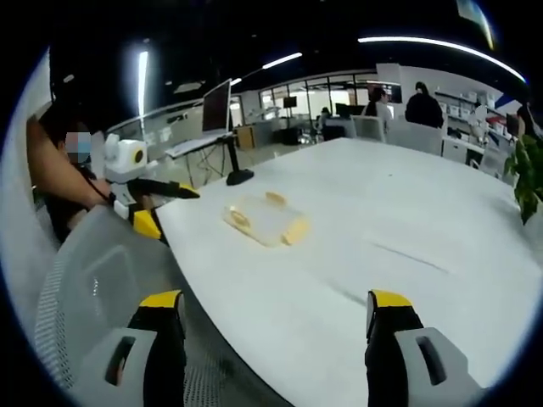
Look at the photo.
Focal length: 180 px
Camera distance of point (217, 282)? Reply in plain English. By my estimate, point (217, 282) is 23.6 centimeters from the camera.
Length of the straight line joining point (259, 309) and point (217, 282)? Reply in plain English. The distance of point (259, 309) from point (217, 282) is about 7.9 centimeters.
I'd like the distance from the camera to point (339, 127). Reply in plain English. Point (339, 127) is at a depth of 389.2 centimeters.
